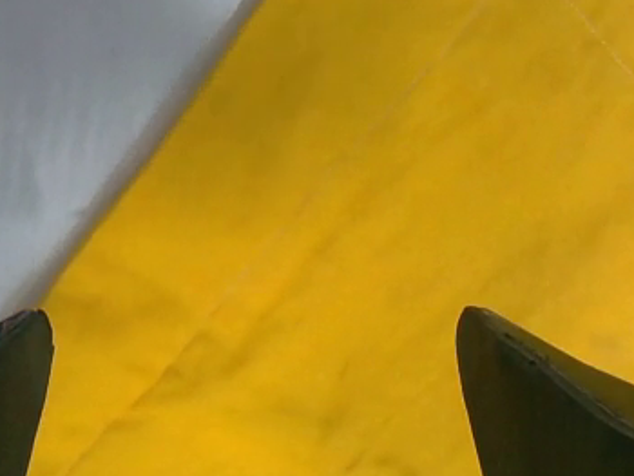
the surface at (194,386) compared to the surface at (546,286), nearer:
The surface at (194,386).
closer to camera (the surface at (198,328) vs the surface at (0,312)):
The surface at (0,312).
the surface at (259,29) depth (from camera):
15 centimetres.
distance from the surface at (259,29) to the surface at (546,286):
13 centimetres.
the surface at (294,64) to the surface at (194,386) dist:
10 centimetres.
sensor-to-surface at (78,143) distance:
15 centimetres.
